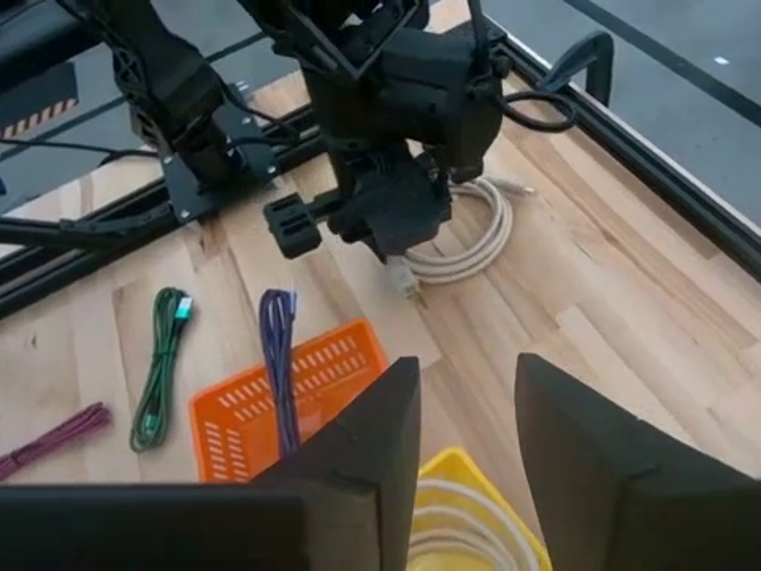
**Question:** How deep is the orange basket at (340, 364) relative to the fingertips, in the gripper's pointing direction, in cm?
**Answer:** 28.5 centimetres

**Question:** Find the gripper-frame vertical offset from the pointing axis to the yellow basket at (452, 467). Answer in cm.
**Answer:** 17.3 centimetres down

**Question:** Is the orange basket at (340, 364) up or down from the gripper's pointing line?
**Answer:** down

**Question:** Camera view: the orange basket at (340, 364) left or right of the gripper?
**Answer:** left

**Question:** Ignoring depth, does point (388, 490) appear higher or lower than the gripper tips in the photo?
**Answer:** lower

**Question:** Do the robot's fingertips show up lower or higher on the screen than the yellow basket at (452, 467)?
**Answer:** higher

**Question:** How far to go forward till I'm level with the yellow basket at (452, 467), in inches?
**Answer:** 7.1 inches

